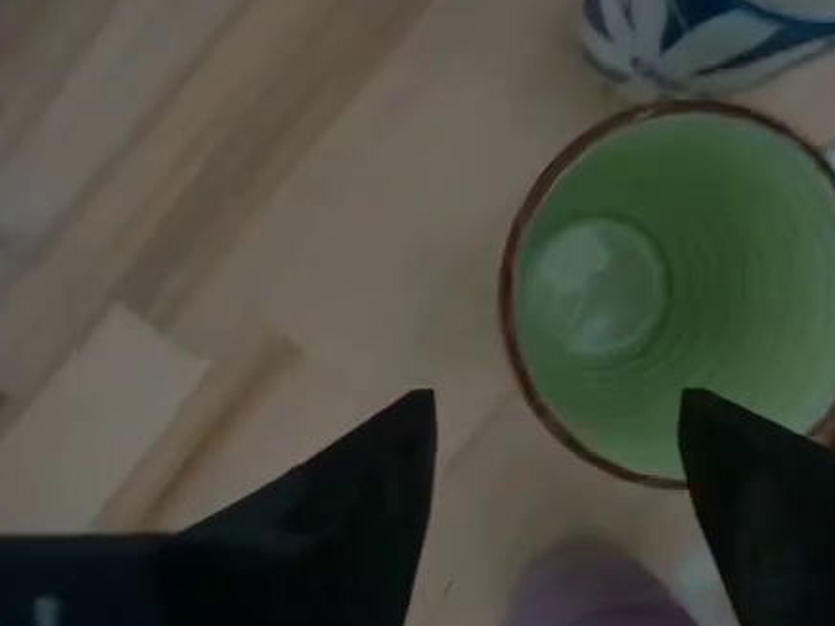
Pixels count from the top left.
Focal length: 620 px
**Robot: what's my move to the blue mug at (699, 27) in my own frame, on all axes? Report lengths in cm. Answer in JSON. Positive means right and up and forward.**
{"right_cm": 3.5, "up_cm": 6.9, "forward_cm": 6.6}

